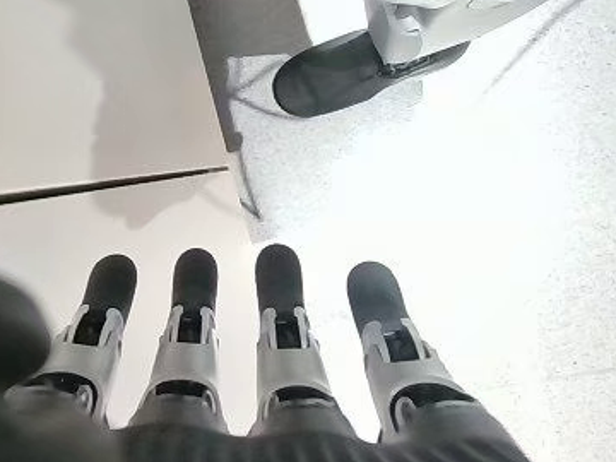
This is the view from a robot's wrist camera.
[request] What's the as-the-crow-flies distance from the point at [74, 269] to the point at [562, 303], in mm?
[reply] 504 millimetres
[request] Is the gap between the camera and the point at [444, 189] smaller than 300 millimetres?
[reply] no
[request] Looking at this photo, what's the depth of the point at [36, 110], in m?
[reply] 0.195 metres
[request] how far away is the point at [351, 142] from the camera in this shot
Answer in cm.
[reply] 58.2 centimetres
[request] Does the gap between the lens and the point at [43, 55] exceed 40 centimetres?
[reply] no
